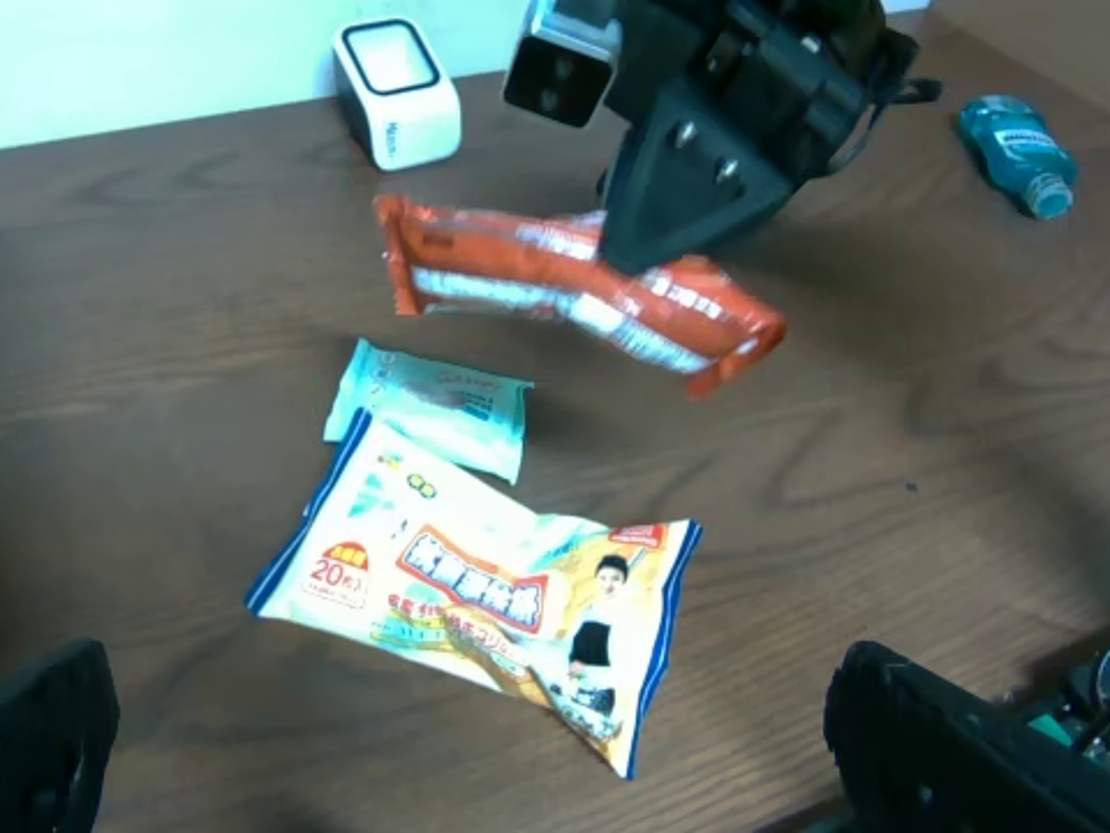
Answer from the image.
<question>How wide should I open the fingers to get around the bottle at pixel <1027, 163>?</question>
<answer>Approximately 7.2 cm</answer>
